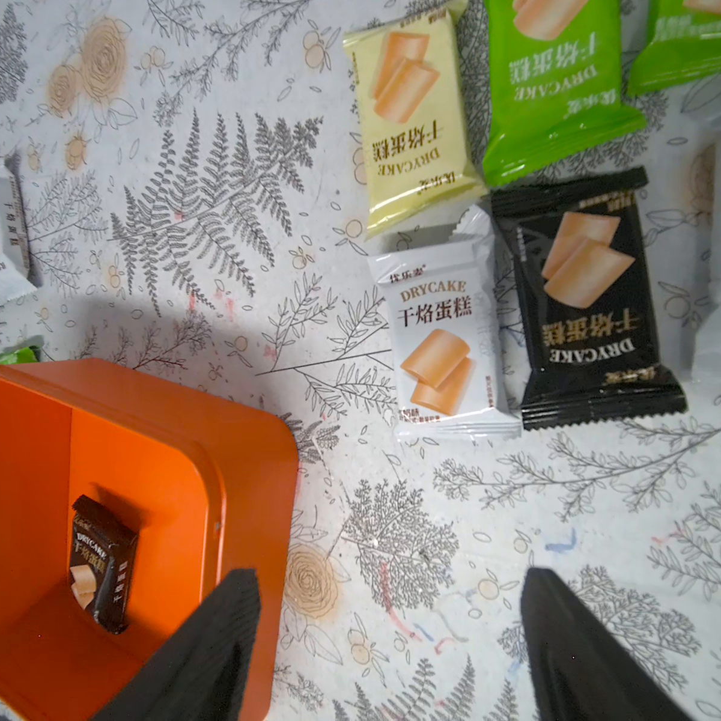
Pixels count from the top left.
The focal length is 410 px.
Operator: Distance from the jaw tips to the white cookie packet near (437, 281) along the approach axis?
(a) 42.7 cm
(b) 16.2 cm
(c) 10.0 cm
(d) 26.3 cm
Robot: c
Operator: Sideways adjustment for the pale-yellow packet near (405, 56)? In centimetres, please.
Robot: Right: 0.5 cm
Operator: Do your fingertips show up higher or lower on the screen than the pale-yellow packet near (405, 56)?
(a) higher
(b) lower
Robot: b
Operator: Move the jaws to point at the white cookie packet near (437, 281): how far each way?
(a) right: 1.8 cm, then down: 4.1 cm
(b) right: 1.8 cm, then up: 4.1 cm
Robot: b
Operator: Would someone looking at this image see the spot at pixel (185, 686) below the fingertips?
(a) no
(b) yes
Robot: b
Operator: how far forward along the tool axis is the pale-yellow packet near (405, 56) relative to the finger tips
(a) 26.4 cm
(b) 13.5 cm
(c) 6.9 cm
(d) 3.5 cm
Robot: b
